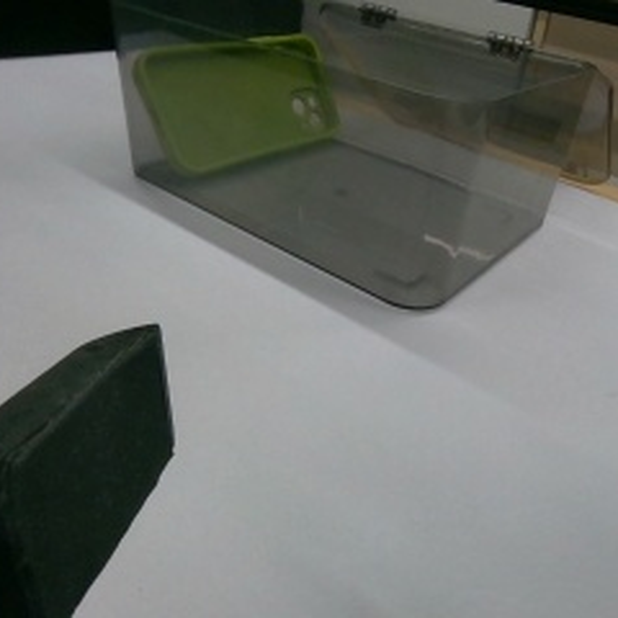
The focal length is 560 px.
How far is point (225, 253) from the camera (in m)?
0.287
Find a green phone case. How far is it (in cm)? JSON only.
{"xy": [238, 96], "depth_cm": 26.7}
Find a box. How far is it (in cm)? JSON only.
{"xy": [374, 135], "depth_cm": 23.0}
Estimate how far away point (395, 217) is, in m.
0.243
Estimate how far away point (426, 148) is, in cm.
22.0
